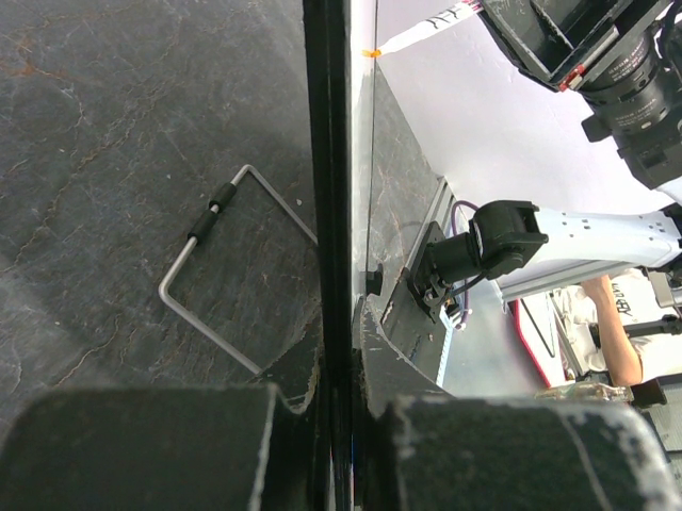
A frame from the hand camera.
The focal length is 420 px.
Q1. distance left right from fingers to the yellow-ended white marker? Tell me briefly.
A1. Roughly 2.6 inches to the right for the yellow-ended white marker.

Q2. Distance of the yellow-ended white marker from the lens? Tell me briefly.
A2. Around 10.4 inches.

